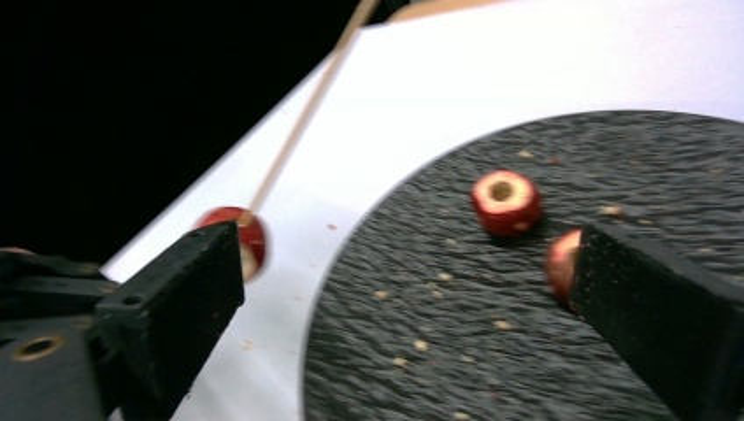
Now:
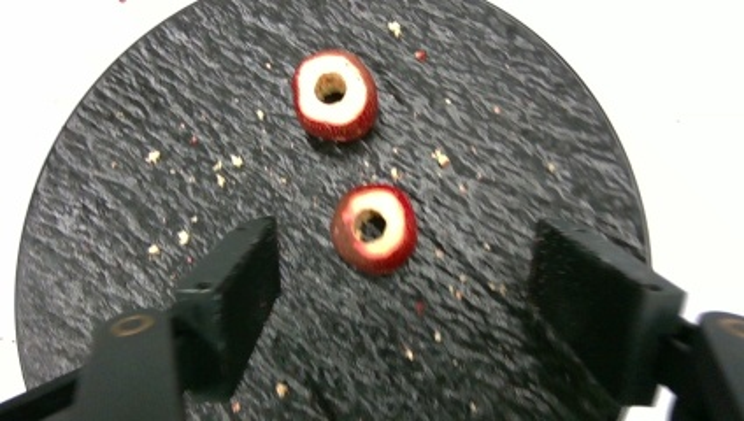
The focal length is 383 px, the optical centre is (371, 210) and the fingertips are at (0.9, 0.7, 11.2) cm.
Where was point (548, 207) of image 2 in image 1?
[740, 214]
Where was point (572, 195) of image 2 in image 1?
out of view
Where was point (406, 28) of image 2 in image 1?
[532, 152]
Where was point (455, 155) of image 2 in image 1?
[619, 204]
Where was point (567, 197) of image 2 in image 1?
out of view
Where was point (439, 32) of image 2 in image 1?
[561, 143]
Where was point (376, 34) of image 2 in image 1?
[513, 163]
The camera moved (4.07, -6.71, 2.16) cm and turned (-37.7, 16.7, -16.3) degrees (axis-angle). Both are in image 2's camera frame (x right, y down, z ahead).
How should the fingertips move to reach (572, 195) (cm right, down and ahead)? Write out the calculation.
Match in image 1: out of view, so can't triangulate
Depth ≈ 12.4 cm
Right of the camera = (x - centre x) * depth / focal length = (572 - 371) * 12.4 / 383 = 6.5 cm
Down from the camera = (y - centre y) * depth / focal length = (195 - 210) * 12.4 / 383 = -0.5 cm
From the fingertips = (right, down, depth) - fingertips = (6.5, -0.5, 12.4) - (0.9, 0.7, 11.2) = (5.6, -1.2, 1.2) cm
Would closing now pinch that exact spot? no
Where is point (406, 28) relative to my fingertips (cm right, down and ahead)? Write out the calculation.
Match in image 1: (532, 152)
Lens distortion: small
Corrected for the turn = (532, 152) rotated by (37.7, -16.7, 16.3) degrees = (495, -108)
Shift in y = -108 - 28 = -136 px
Pixels from centre = -108 - 210 = -318 px
Depth = (focal length * move down - pixels from centre * move ahead) / shift = (383 * (-6.71) - (-318) * 2.16) / (-136) = (-2569.93 - (-686.88)) / (-136) = -1883.05 / (-136) = 13.8 cm
Right of the camera = (x - centre x) * depth / focal length = (406 - 371) * 13.8 / 383 = 1.3 cm
Down from the camera = (y - centre y) * depth / focal length = (28 - 210) * 13.8 / 383 = -6.6 cm
From the fingertips = (right, down, depth) - fingertips = (1.3, -6.6, 13.8) - (0.9, 0.7, 11.2) = (0.4, -7.3, 2.6) cm
Would closing now pinch that exact spot? no
